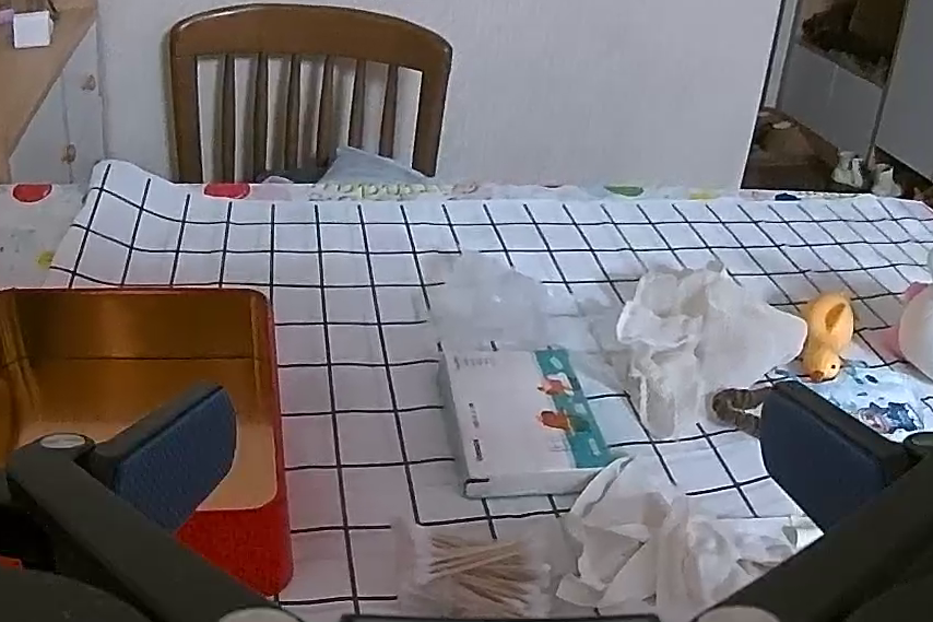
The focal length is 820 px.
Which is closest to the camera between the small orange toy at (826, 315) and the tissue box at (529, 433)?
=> tissue box
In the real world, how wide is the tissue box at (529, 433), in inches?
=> 3.4
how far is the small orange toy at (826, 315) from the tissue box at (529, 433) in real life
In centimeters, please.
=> 28.7
